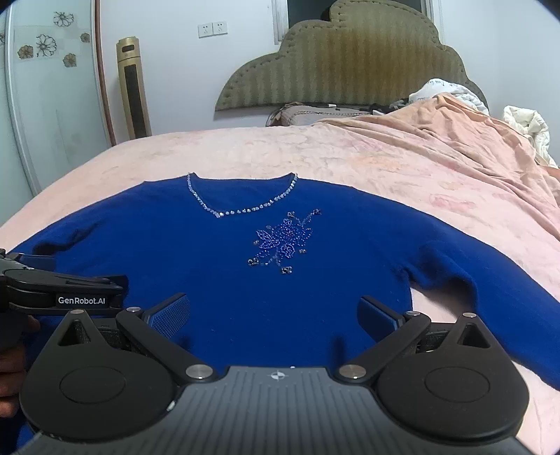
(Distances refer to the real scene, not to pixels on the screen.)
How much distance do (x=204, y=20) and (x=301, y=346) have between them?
1.661 m

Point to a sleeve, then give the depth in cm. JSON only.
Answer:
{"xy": [490, 280], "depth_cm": 18.4}

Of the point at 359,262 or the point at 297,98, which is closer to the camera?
the point at 359,262

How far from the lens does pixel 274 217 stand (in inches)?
12.06

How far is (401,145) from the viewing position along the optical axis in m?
0.529

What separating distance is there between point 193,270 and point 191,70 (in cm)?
147.4

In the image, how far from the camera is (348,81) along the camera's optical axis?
4.382 feet

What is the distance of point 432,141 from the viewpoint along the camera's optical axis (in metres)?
0.523

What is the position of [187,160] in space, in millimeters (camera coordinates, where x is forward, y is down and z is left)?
(523, -153, 187)

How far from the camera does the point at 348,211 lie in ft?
1.001

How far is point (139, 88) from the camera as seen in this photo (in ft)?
3.523

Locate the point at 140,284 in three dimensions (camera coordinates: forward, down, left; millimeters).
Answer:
(228, 51, 132)

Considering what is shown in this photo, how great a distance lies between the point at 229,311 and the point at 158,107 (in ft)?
5.143

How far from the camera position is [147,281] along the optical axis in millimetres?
232

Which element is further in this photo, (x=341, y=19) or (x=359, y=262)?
(x=341, y=19)

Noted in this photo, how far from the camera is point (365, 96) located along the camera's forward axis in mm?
1393

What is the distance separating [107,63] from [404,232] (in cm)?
180.4

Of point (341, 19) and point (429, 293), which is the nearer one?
point (429, 293)
